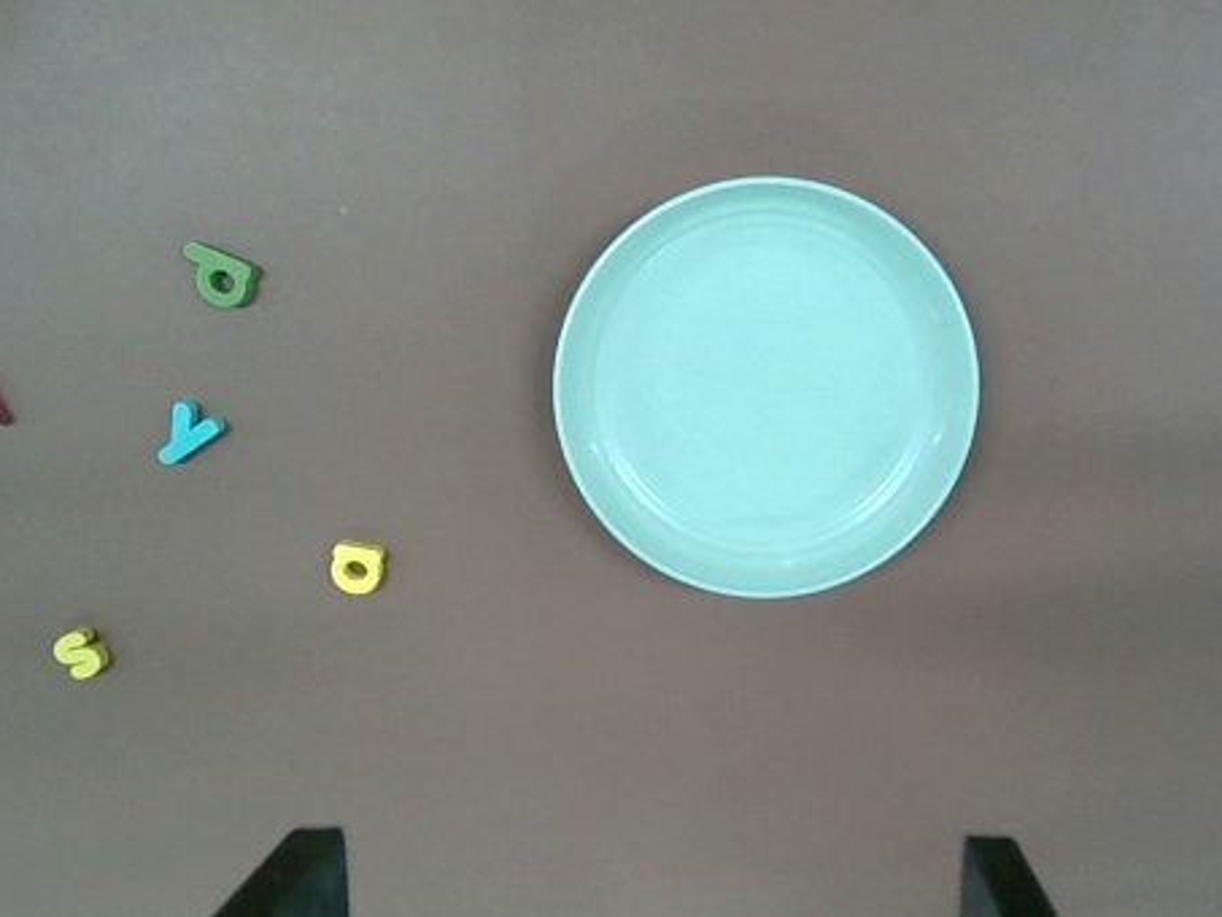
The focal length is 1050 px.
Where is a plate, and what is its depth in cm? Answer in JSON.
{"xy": [764, 381], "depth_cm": 50.7}
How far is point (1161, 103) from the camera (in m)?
0.483
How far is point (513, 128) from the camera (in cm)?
48.2
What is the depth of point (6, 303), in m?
0.498
